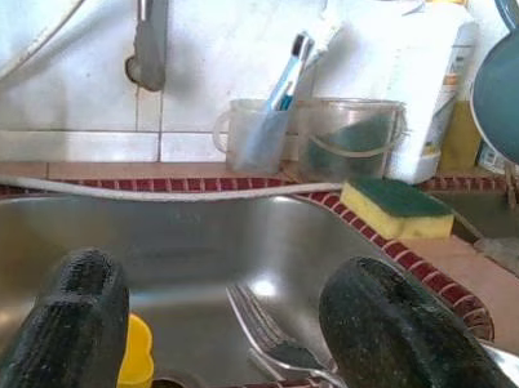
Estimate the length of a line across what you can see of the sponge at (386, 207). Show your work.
Actual size ~ 11.1 cm
Endpoints: (340, 200), (453, 219)
Apparent size = sqrt((453 - 340)**2 + (219 - 200)**2) = 115 px
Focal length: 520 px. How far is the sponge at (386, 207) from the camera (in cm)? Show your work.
Distance = focal length * actual size / apparent size = 520 * 11.1 / 115 = 50.2 cm
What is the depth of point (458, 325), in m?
0.076
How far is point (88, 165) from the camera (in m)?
0.615
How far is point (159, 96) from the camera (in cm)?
61.3
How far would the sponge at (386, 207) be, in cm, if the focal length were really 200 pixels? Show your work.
Distance = focal length * actual size / apparent size = 200 * 11.1 / 115 = 19.3 cm
